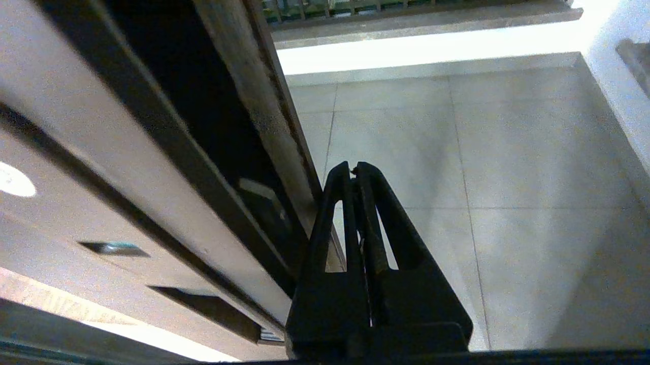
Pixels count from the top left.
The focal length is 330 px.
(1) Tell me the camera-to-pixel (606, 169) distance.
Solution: About 1.26 m.
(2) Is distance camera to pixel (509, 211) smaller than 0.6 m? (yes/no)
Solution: No.
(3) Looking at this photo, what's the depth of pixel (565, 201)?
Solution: 1.23 m or so.
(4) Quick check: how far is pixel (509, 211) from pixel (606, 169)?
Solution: Around 0.42 m, point to point.
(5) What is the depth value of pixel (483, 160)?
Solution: I'd say 1.40 m.
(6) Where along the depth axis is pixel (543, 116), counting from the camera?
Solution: It's about 1.44 m away.
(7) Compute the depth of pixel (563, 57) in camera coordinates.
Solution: 1.41 m.
